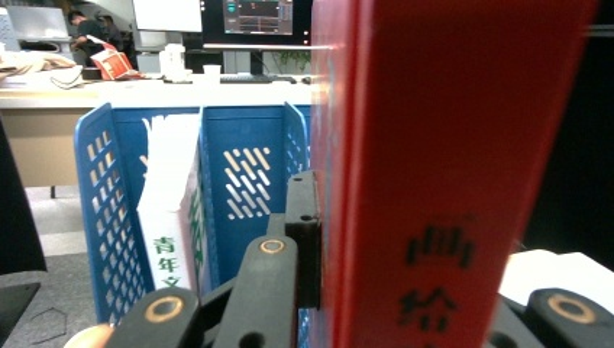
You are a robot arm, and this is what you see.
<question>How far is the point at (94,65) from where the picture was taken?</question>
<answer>157.0 cm, roughly.</answer>
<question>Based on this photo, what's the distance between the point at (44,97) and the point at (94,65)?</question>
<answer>It comes to 43.3 cm.</answer>
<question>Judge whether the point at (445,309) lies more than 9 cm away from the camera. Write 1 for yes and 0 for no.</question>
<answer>0</answer>
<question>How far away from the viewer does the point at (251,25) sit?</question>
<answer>170.4 cm.</answer>
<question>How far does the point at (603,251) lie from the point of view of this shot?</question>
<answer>107.2 cm, roughly.</answer>
